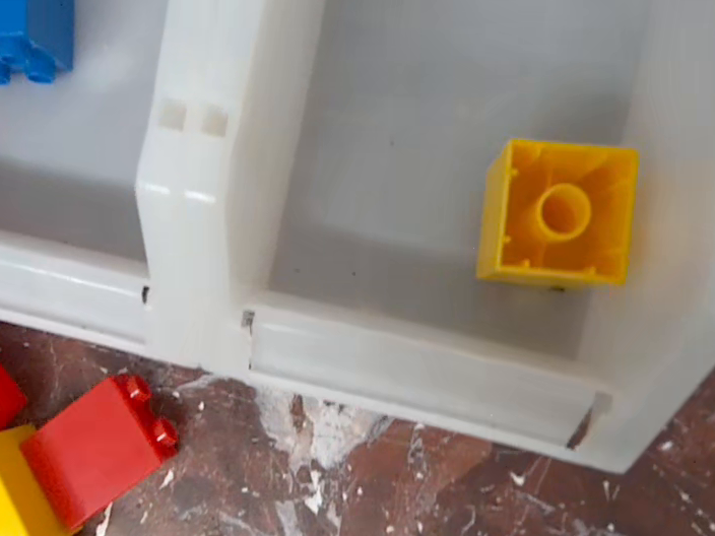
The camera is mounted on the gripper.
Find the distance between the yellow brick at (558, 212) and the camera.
18.6 centimeters
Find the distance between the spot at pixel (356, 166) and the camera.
22.5 centimeters
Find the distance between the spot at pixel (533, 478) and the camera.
21.9 centimeters
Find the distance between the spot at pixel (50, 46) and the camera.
21.5 centimeters
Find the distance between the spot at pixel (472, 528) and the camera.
21.9 centimeters
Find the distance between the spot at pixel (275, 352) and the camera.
18.5 centimeters
